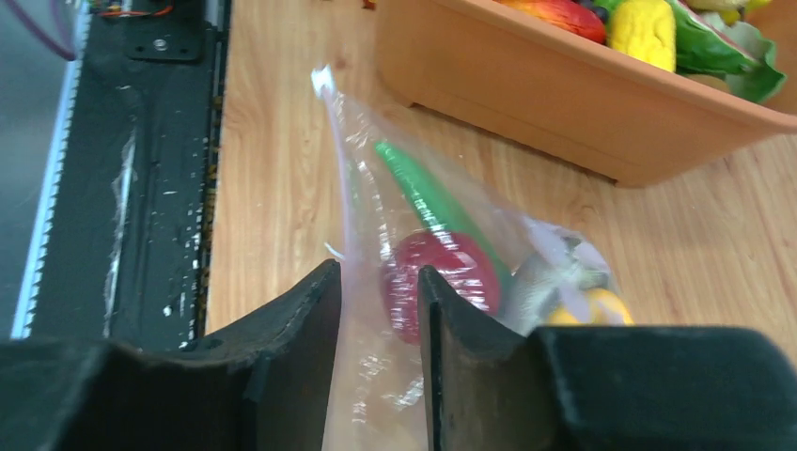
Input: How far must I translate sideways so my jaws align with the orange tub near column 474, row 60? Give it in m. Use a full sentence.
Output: The left/right gap between the gripper fingers and the orange tub near column 474, row 60 measures 0.067 metres to the right.
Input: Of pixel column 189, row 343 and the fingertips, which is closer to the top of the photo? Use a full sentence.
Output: The fingertips are closer to the top edge than pixel column 189, row 343.
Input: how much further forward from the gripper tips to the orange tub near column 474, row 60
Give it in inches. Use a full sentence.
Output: Only counting the approach direction, the orange tub near column 474, row 60 is forward of the fingertip plane by 8.6 inches.
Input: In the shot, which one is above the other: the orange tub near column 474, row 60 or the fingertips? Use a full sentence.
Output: The orange tub near column 474, row 60 appears above the fingertips in the shot.
